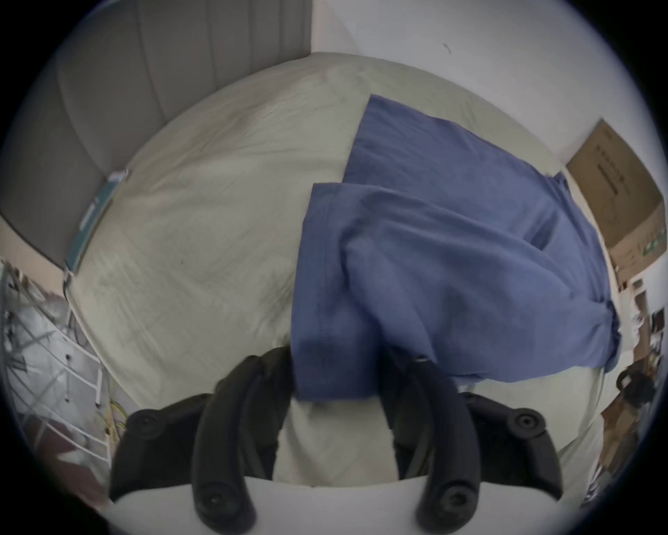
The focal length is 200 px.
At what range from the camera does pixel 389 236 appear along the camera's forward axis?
163mm

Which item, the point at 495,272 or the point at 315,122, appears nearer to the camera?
the point at 495,272

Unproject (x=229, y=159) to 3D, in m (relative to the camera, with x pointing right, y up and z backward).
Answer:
(-0.106, 0.110, -0.162)

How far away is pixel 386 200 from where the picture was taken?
0.571 ft

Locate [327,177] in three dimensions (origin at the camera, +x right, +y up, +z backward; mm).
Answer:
(-5, 76, -155)

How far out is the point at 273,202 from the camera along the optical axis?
142mm

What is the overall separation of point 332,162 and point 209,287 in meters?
0.144

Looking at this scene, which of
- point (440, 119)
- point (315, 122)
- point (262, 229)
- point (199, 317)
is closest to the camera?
point (199, 317)

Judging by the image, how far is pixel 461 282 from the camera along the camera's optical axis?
155 mm

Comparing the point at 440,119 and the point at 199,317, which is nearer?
the point at 199,317

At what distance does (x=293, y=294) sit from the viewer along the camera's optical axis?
0.401 ft

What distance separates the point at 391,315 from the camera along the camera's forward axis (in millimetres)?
138

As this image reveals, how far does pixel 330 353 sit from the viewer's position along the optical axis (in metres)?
0.125

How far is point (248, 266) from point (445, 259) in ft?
0.526

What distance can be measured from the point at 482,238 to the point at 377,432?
7.89 inches

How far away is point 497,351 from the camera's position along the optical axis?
0.433ft

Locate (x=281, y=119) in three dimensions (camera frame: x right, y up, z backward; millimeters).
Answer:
(-65, 184, -195)

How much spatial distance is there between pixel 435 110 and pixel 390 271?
351 mm

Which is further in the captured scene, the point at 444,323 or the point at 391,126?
the point at 391,126

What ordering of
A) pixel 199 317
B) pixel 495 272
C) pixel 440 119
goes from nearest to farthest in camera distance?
1. pixel 199 317
2. pixel 495 272
3. pixel 440 119

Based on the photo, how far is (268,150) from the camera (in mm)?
167

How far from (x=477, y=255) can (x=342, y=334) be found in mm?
148

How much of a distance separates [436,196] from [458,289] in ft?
0.280
